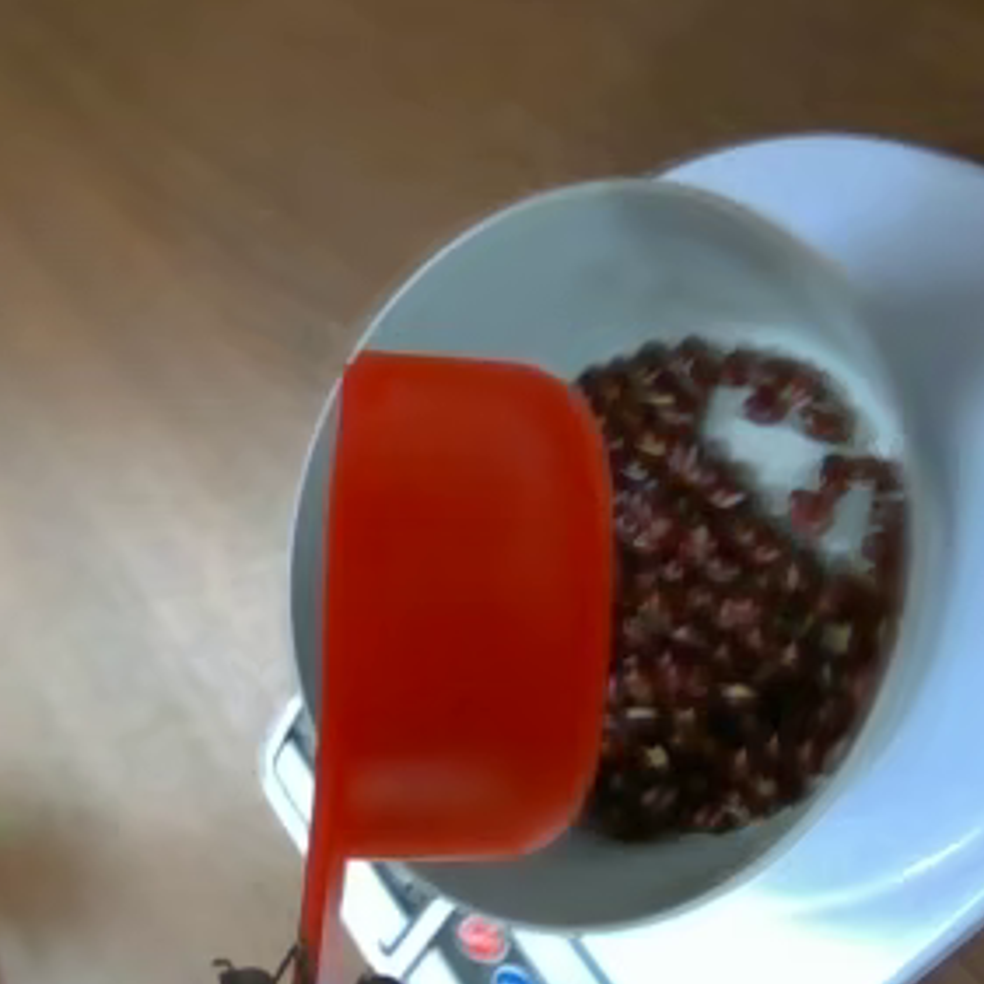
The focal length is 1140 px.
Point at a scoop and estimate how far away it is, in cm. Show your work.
Location: (470, 544)
Opposite edges: (323, 679), (603, 698)
Apparent size = sqrt((603 - 323)**2 + (698 - 679)**2) = 281 px
Physical size ~ 2.5 cm
Distance = focal length * physical size / apparent size = 1140 * 2.5 / 281 = 10.1 cm
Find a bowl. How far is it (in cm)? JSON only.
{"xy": [618, 264], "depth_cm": 20.0}
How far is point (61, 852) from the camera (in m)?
0.44
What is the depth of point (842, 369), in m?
0.19
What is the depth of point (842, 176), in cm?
19.8
